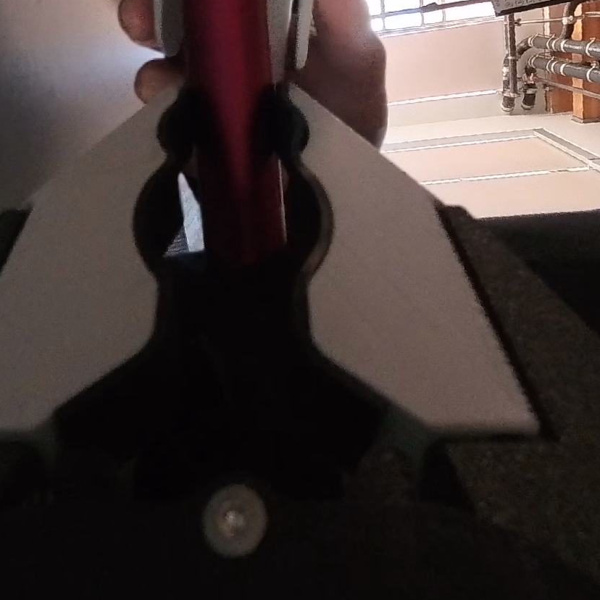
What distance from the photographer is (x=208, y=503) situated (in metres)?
0.060

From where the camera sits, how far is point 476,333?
8.0cm

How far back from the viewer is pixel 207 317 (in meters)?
0.236

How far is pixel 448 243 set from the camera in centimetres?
9.1

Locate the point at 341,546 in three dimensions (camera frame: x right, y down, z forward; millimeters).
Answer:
(3, 20, 58)

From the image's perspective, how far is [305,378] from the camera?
0.259 ft

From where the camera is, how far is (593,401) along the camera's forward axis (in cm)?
7.5

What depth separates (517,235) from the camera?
0.290 m

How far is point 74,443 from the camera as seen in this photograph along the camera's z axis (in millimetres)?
68

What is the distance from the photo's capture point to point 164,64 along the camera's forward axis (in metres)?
0.210

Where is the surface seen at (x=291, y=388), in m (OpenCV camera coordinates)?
(-0.004, 0.027, 0.218)
